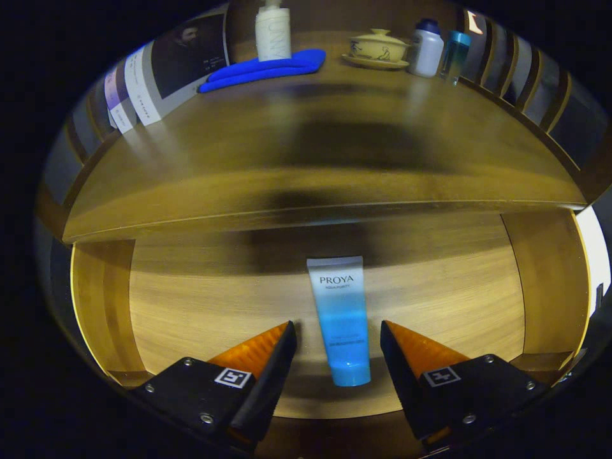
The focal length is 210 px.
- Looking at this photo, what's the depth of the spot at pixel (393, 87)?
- Roughly 13.3 centimeters from the viewpoint.
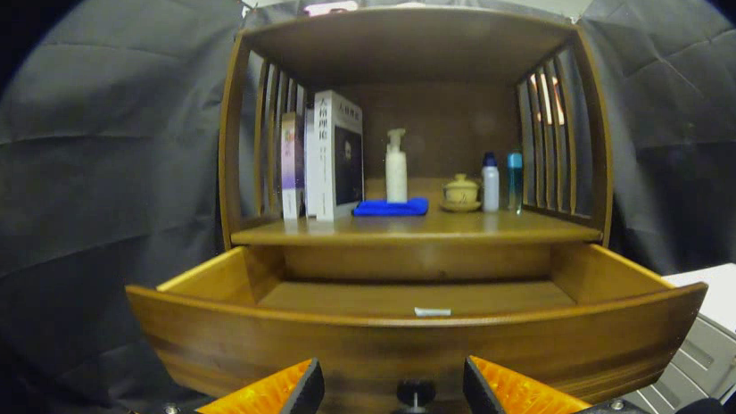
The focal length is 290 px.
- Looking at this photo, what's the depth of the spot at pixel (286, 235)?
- Roughly 37.9 centimeters from the viewpoint.
